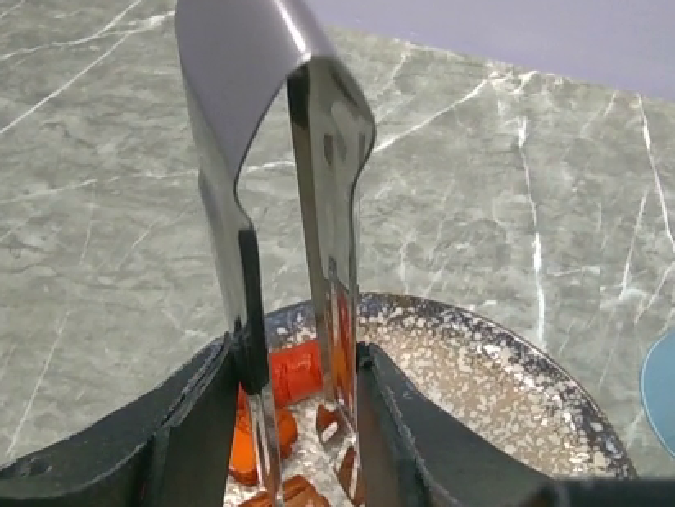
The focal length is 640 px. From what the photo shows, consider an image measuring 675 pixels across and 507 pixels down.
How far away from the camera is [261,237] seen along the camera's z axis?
16.71 inches

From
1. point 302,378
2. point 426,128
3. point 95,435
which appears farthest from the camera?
point 426,128

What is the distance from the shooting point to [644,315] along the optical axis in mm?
417

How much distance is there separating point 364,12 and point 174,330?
314 mm

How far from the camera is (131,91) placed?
48.5cm

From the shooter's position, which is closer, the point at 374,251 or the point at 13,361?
the point at 13,361

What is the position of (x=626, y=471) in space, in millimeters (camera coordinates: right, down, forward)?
(153, 115, 337)

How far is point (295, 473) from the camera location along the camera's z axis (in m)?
0.333

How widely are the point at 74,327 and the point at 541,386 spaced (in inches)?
10.87

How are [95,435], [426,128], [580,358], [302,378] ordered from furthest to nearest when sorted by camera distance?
[426,128], [580,358], [302,378], [95,435]

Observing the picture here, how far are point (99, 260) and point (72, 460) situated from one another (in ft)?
1.144

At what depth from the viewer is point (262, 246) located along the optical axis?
0.423 m

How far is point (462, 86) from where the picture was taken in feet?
1.703

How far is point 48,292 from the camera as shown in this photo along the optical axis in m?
0.388

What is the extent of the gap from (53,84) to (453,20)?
31.7cm

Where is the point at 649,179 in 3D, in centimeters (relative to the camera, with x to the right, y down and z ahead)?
(23.1, -5.5, 48.2)

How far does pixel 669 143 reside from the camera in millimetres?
504

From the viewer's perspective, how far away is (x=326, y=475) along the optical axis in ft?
1.098

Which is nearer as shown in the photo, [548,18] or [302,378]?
[302,378]

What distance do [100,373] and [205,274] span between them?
0.285 feet

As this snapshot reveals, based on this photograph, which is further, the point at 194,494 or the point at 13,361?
the point at 13,361

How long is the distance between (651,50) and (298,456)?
411mm

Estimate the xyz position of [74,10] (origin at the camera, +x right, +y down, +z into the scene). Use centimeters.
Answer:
(-21.8, -20.0, 52.9)
